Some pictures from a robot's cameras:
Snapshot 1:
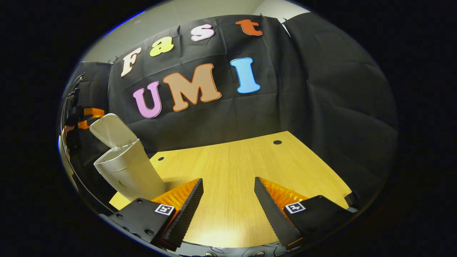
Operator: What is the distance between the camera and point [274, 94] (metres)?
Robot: 0.734 m.
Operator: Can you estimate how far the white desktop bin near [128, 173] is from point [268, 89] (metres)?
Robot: 0.933 m.
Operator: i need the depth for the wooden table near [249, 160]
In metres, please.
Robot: 0.596 m.
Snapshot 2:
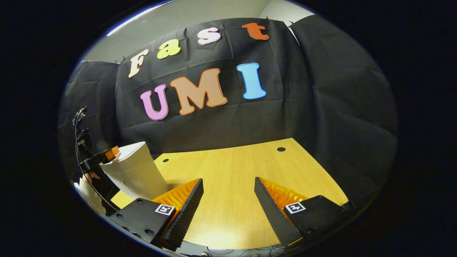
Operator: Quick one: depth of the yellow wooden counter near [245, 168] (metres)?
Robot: 0.599 m.
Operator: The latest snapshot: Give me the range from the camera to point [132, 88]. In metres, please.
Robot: 0.725 m.
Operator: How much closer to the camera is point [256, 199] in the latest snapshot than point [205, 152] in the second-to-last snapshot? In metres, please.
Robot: 0.410 m.
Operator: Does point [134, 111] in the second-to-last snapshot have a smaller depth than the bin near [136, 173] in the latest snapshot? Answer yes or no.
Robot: No.
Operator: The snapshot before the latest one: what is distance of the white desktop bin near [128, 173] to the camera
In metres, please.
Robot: 0.268 m.
